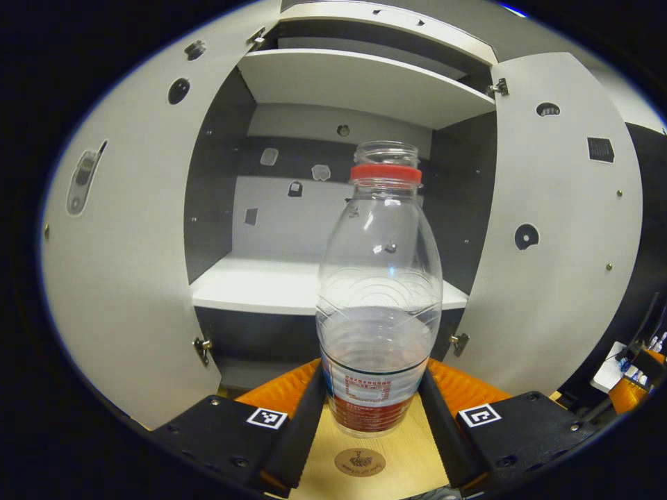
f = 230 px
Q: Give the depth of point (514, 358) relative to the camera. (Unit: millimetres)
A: Around 209 mm.
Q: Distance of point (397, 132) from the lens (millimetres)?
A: 519 mm, roughly.
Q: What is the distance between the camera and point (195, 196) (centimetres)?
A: Somewhere near 28.9 cm.
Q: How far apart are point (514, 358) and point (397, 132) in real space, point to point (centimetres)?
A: Roughly 64.7 cm.
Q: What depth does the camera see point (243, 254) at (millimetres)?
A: Estimated at 517 mm.
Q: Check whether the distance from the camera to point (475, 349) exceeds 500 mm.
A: No
